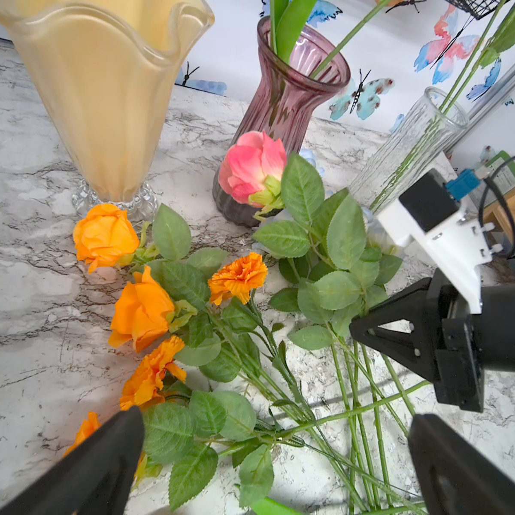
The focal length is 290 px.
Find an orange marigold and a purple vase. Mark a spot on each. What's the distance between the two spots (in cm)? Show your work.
Orange marigold: at (241, 276), depth ≈ 28.7 cm
Purple vase: at (289, 95), depth ≈ 27.3 cm
Difference in the image plane ≈ 16.7 cm
Depth difference = 28.7 − 27.3 = 1.4 cm
Straight-line distance = √(difference in the image plane² + depth difference²) = √(16.7² + 1.4²) = 16.8 cm
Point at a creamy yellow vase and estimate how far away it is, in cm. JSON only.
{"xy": [104, 52], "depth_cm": 17.5}
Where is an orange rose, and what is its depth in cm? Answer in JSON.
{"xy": [106, 240], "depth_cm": 28.9}
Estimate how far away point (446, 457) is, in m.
0.08
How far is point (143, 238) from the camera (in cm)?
31.9
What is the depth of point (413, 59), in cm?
60.1
